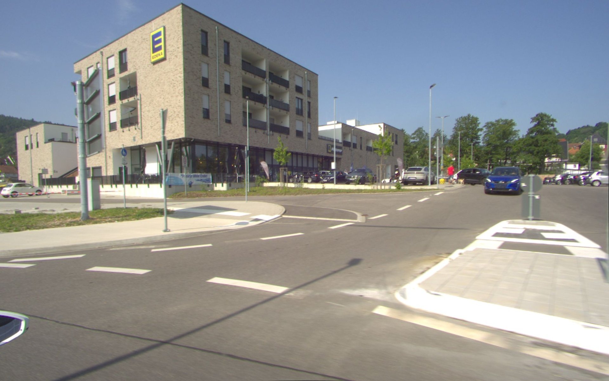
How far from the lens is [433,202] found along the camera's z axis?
17.3 meters

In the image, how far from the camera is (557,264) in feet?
17.1

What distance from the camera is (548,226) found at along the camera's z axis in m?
9.50

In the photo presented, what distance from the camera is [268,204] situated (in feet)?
58.3

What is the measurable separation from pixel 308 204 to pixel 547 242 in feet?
41.6

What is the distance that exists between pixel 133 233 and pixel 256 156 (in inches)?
1248

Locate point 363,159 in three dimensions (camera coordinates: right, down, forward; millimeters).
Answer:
(11812, -7179, 63413)

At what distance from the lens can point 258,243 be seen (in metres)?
8.43

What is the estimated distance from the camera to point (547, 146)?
7632 cm

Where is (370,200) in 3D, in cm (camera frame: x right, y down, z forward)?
(415, 23, 1957)

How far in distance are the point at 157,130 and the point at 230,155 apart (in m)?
8.19

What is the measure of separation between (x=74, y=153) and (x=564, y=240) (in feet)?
208

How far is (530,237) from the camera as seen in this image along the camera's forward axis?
27.3 feet

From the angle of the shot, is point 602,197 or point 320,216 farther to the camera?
point 602,197

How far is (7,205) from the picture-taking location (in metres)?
17.8

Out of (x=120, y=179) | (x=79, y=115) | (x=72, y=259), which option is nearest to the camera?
(x=72, y=259)

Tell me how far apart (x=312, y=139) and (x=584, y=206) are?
36921mm

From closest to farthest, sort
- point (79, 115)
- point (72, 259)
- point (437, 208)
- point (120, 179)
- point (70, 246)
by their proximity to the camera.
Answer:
point (72, 259) < point (70, 246) < point (79, 115) < point (437, 208) < point (120, 179)

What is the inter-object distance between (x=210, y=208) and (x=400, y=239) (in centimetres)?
1092

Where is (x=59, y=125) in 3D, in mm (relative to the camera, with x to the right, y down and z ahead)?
(-41895, -11550, 53125)

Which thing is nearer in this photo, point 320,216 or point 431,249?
point 431,249

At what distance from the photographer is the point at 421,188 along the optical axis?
24112mm

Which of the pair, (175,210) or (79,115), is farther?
(175,210)
